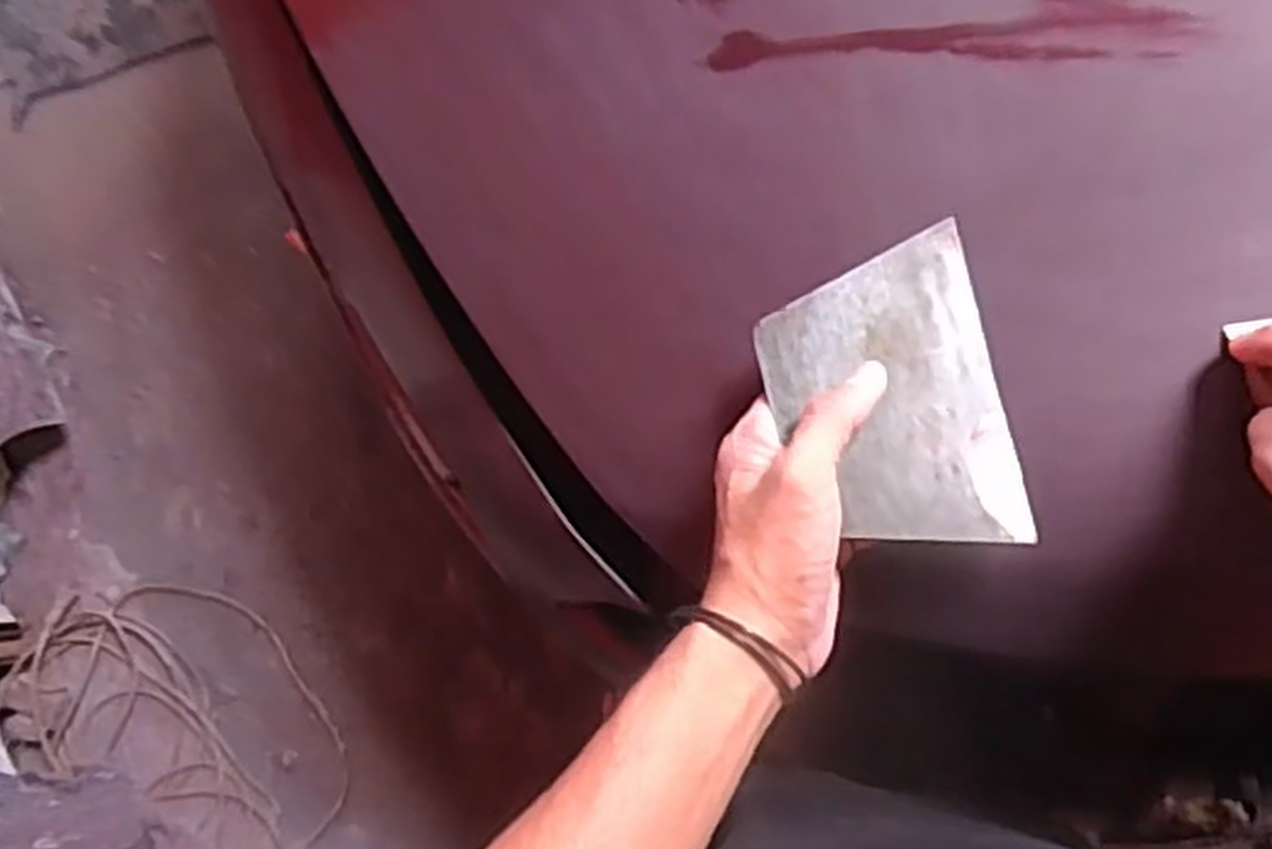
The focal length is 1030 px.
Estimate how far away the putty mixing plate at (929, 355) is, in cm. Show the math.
Endpoints: (941, 220), (1027, 546)
True span ≈ 15.0 cm
Span in pixels = √((1027 - 941)² + (546 - 220)²) = 337 px
Distance = focal length × true span / span in pixels = 1030 × 15.0 / 337 = 45.8 cm
